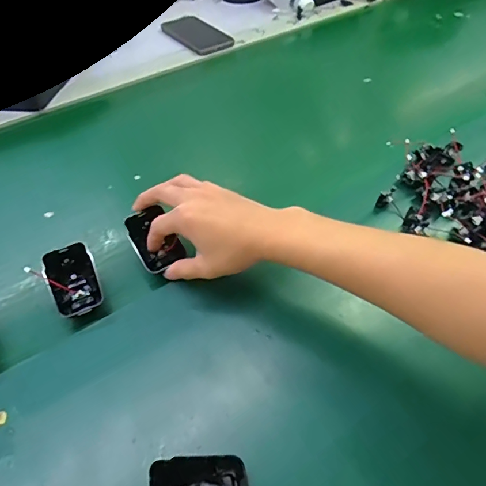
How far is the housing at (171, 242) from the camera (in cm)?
44.9
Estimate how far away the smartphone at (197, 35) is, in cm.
82.0
